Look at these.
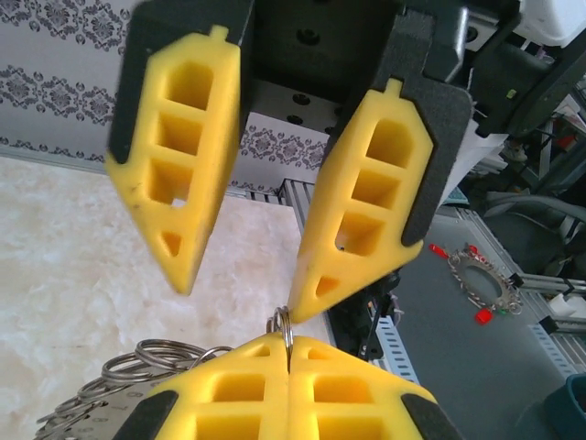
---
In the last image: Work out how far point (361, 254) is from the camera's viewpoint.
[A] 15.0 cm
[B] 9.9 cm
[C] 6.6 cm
B
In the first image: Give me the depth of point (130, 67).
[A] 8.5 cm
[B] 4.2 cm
A
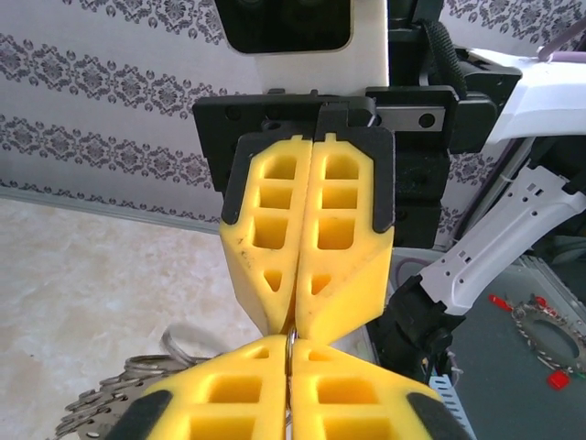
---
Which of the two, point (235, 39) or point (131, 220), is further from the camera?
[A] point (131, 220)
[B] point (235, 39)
A
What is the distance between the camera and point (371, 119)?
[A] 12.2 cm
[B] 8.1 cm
A
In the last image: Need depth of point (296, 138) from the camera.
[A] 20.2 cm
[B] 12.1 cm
B
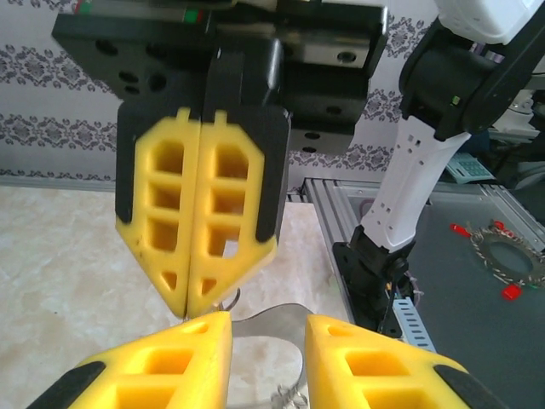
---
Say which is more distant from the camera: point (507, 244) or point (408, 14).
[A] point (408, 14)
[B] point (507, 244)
B
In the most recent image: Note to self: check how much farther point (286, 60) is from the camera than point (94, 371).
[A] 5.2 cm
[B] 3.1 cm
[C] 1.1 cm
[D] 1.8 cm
A
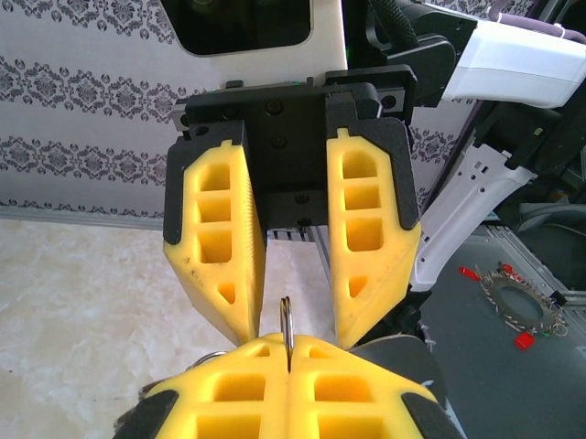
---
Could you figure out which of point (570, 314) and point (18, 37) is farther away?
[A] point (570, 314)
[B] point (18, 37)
A
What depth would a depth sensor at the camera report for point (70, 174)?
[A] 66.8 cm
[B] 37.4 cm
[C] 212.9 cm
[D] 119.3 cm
A
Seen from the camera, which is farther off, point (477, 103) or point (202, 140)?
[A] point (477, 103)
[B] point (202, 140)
A
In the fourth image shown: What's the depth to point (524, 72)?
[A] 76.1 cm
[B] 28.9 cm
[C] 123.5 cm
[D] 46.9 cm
B
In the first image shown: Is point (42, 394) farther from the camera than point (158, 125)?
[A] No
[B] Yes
B
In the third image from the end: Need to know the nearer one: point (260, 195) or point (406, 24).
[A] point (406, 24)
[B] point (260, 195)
B
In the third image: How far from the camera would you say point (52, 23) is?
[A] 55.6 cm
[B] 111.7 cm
A
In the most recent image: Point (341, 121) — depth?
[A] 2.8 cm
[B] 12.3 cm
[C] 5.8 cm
B
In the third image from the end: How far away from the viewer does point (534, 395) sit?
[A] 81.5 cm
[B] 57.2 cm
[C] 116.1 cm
B
